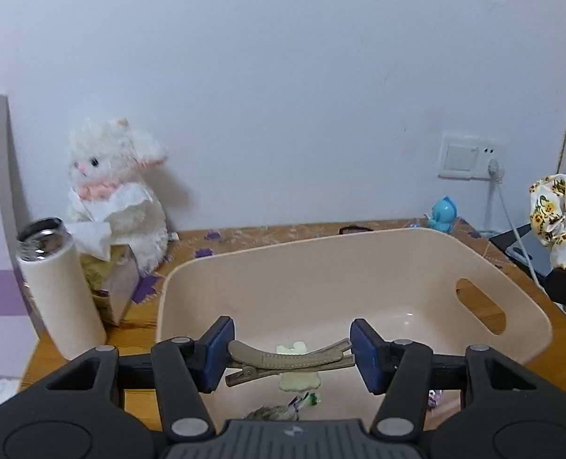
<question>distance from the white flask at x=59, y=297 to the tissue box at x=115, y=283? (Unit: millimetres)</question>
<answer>The distance is about 100 mm.</answer>
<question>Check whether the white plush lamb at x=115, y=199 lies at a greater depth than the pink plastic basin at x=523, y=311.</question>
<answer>Yep</answer>
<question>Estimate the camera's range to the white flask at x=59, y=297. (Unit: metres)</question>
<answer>Maybe 0.291 m.</answer>
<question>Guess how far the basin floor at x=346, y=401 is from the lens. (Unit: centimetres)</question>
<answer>It's about 30.1 cm away.</answer>
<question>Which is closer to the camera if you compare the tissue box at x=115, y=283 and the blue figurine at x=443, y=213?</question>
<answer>The tissue box is closer.</answer>
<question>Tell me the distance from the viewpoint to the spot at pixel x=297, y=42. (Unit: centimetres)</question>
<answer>Estimated at 48.8 cm.</answer>
